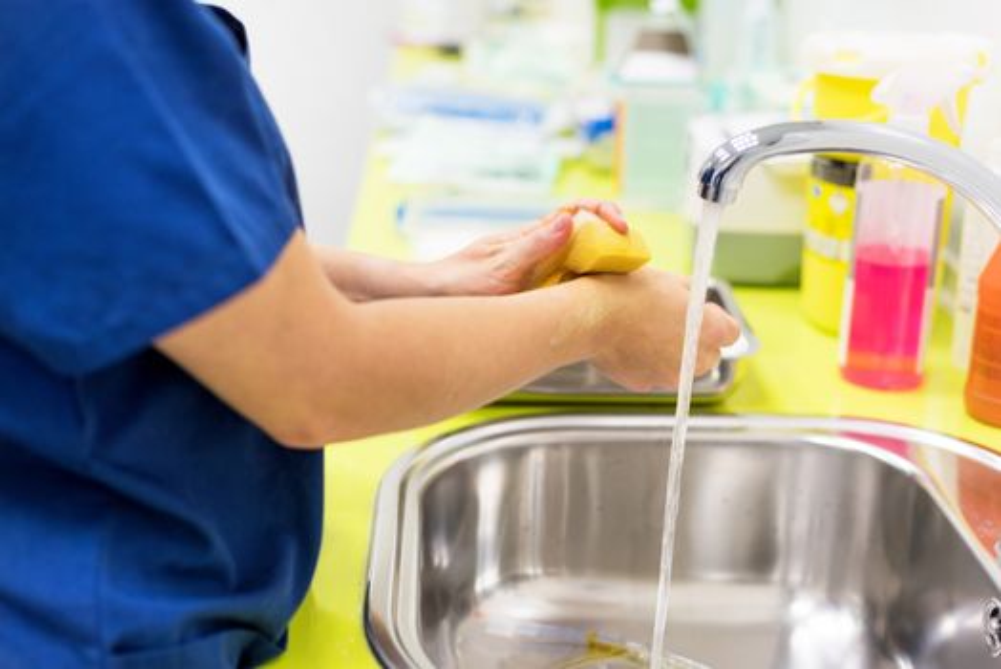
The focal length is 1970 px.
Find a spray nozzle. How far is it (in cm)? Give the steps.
Location: (923, 94)
Endpoints: (875, 102), (975, 77)
Size in pixels = √((975 - 875)² + (102 - 77)²) = 103 px
True size ≈ 8.5 cm
Distance from the camera = focal length · true size / size in pixels = 1970 · 8.5 / 103 = 162.6 cm
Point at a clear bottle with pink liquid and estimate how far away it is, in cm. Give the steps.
Location: (891, 276)
Endpoints: (881, 388), (902, 165)
Size in pixels = √((902 - 881)² + (388 - 165)²) = 224 px
True size ≈ 18.5 cm
Distance from the camera = focal length · true size / size in pixels = 1970 · 18.5 / 224 = 162.7 cm
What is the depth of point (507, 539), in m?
1.570
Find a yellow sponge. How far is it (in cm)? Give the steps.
Location: (595, 253)
Endpoints: (539, 270), (644, 241)
Size in pixels = √((644 - 539)² + (270 - 241)²) = 109 px
True size ≈ 7.8 cm
Distance from the camera = focal length · true size / size in pixels = 1970 · 7.8 / 109 = 141.0 cm
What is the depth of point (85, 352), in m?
1.100
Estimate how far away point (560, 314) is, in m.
1.340
